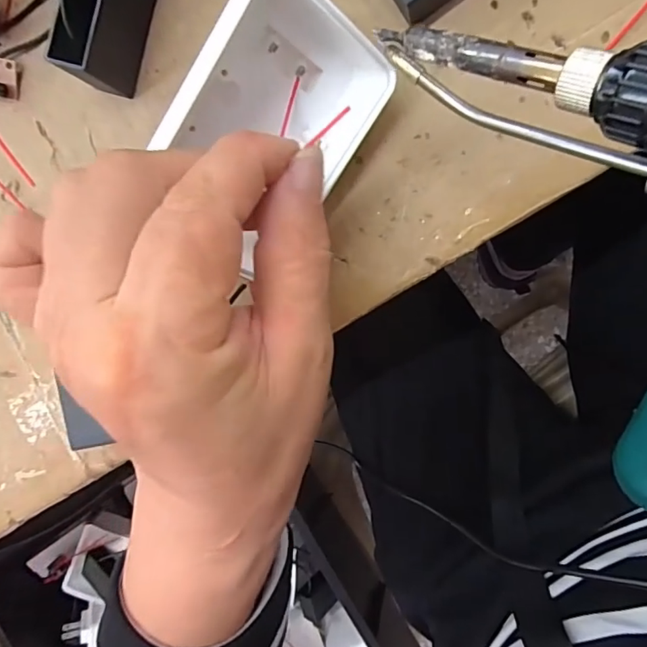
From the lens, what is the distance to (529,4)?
17.1 cm

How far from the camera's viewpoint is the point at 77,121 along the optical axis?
0.220 meters

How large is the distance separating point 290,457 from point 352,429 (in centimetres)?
27.6

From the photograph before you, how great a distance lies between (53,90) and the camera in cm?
22.2

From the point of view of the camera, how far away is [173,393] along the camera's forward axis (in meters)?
0.110

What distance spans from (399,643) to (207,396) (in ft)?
1.588

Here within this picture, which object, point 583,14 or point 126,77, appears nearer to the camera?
point 583,14

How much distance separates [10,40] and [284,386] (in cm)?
20.9

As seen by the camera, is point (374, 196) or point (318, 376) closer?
point (318, 376)

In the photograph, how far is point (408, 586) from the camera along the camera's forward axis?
374 mm

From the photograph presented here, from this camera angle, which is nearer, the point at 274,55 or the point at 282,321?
the point at 282,321

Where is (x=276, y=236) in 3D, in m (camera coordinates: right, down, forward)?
(-0.012, -0.023, 0.133)

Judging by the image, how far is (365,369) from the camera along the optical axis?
0.384m

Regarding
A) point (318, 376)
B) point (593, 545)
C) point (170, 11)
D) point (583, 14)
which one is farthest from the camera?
point (593, 545)

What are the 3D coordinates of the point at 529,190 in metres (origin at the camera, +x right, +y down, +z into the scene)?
(0.076, -0.049, 0.176)

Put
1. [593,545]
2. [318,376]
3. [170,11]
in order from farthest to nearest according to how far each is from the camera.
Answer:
[593,545] → [170,11] → [318,376]

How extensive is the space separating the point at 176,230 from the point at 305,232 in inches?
1.38

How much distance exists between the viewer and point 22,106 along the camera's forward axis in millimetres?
224

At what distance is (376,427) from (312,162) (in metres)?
0.280

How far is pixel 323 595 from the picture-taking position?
0.458m

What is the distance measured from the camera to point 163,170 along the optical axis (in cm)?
12.4

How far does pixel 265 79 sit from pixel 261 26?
16 mm

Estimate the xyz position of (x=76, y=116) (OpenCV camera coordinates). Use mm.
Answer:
(-105, -89, 221)
